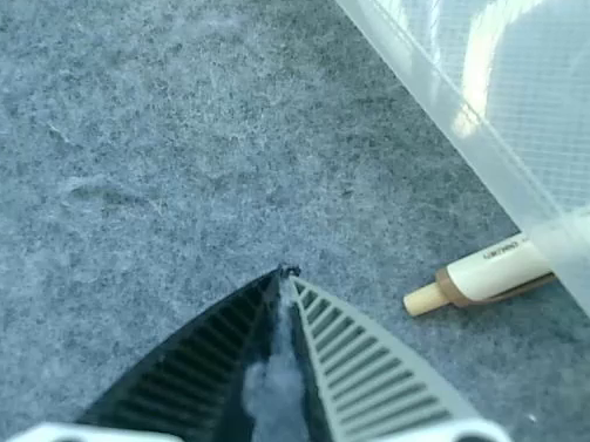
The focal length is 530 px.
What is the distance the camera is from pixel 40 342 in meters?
0.15

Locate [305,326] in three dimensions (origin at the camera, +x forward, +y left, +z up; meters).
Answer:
(0.111, -0.002, -0.022)

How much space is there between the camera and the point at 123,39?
16.1 centimetres

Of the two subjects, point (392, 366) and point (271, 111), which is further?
point (271, 111)

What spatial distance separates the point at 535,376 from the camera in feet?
0.43

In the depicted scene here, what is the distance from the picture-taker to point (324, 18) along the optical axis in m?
0.15

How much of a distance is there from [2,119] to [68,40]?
3.2 centimetres

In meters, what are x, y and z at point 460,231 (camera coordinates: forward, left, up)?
(0.139, -0.043, -0.003)

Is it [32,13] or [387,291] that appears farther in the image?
[32,13]

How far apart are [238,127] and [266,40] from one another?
0.089 feet

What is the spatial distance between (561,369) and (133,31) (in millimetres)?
152

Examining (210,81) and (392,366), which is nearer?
(392,366)

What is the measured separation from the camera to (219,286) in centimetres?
14.6

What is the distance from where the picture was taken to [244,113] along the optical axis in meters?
0.15

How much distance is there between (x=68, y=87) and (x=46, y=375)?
0.280 feet

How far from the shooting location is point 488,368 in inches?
5.28

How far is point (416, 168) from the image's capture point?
142mm
